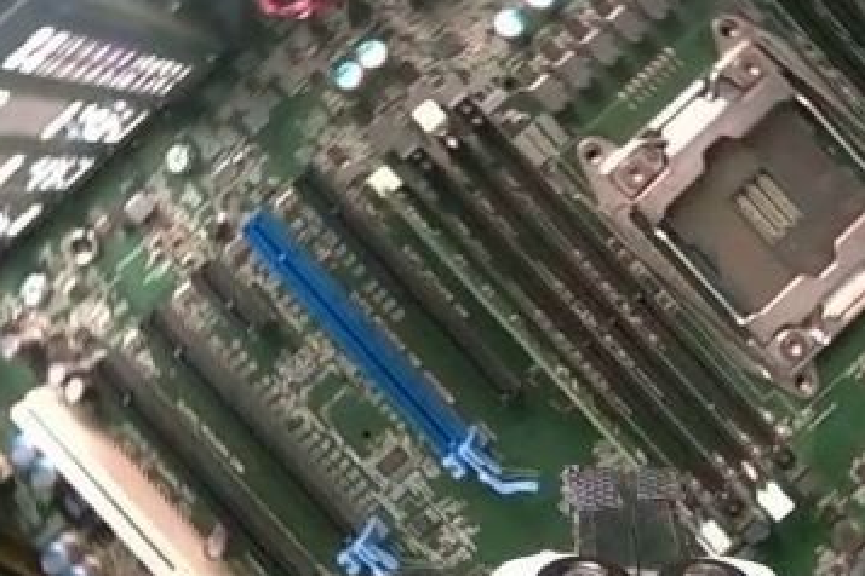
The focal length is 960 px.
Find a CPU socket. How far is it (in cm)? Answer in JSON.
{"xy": [764, 189], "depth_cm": 29.0}
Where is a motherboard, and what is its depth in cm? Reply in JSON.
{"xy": [640, 160], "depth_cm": 28.4}
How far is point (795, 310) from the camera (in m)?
0.286
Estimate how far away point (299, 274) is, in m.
0.280
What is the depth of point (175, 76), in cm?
27.1
